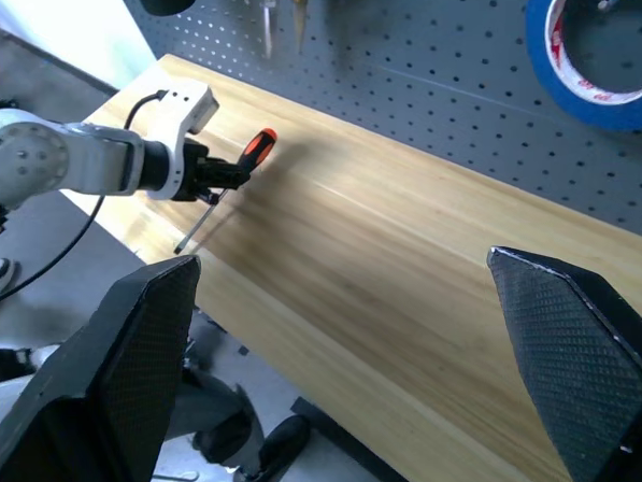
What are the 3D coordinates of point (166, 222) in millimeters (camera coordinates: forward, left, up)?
(512, 189, 23)

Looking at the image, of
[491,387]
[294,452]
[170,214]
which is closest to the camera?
[491,387]

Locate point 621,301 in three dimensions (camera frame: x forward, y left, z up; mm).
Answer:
(71, -50, -10)

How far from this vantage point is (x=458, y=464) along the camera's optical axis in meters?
0.317

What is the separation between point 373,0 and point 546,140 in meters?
0.201

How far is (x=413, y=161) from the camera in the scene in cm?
49.1

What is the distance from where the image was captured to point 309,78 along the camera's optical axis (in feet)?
1.772

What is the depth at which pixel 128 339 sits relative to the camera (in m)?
0.066

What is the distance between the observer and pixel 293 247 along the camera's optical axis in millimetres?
456

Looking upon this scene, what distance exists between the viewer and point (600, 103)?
12.02 inches

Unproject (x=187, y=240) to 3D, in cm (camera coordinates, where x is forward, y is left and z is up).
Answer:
(48.9, 15.5, 0.1)

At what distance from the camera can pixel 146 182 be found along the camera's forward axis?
39.5cm

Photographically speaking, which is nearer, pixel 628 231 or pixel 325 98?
pixel 628 231

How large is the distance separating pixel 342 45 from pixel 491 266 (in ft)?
1.359

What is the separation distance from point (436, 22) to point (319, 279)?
0.255 m

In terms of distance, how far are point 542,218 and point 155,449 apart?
1.391ft

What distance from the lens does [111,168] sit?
1.173ft

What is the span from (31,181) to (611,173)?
479mm

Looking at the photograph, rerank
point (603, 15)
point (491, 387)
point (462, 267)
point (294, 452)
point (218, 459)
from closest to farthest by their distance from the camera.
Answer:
point (603, 15) < point (491, 387) < point (462, 267) < point (218, 459) < point (294, 452)

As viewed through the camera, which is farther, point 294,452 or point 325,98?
point 294,452

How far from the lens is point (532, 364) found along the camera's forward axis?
0.280ft

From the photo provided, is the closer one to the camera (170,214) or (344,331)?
(344,331)

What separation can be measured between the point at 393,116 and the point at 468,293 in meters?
0.224
